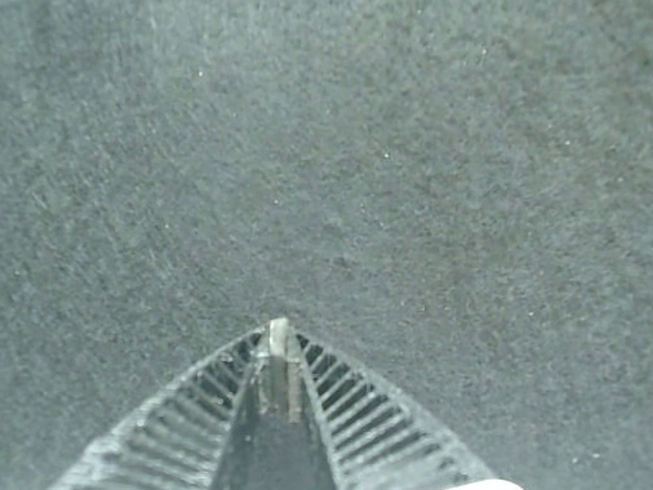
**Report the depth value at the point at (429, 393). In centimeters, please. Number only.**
13.9

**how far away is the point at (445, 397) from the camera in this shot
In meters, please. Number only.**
0.139

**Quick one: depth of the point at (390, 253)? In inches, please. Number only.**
5.6

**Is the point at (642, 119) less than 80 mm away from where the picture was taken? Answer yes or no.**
No.

